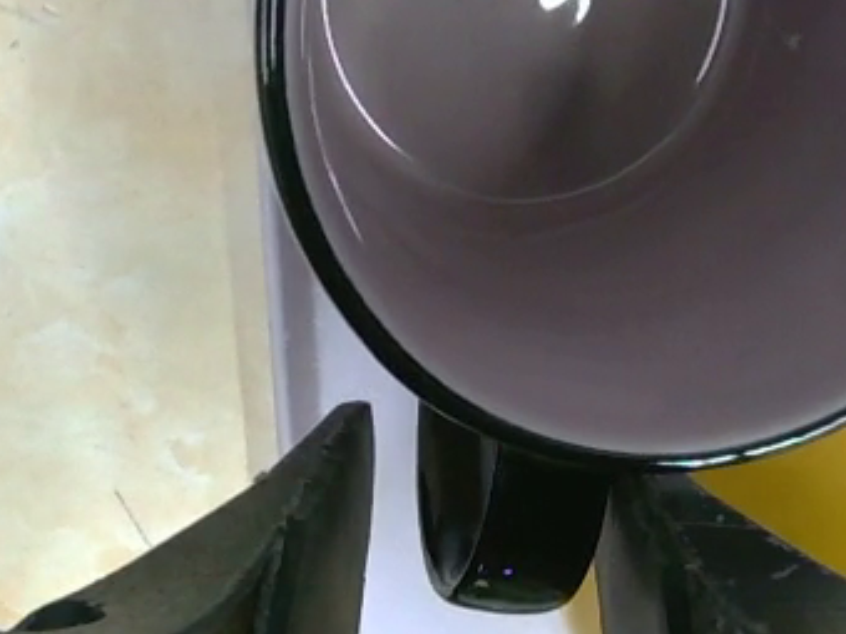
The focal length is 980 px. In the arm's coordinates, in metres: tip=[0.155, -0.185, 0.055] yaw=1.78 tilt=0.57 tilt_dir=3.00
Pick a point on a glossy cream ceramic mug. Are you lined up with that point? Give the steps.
Glossy cream ceramic mug: at (697, 38)
Where the gripper would land: (481, 432)
Offset right in the image ~ 0.044 m
Offset up in the image ~ 0.055 m
Image right, in the arm's axes = (cos(yaw), sin(yaw)) = (cos(1.78), sin(1.78)) = (-0.208, 0.978)
Image up, in the arm's axes = (-sin(yaw), cos(yaw)) = (-0.978, -0.208)
Move = offset right * image right + offset up * image up = 0.044 * (-0.208, 0.978) + 0.055 * (-0.978, -0.208) = (-0.063, 0.032) m
Goal = tip + move = (0.155, -0.185) + (-0.063, 0.032) = (0.092, -0.153) m
Distance to move = sqrt((-0.063)**2 + 0.032**2) = 0.071 m
Lined up (within 0.02 m)? 0.071 >= 0.02, so no
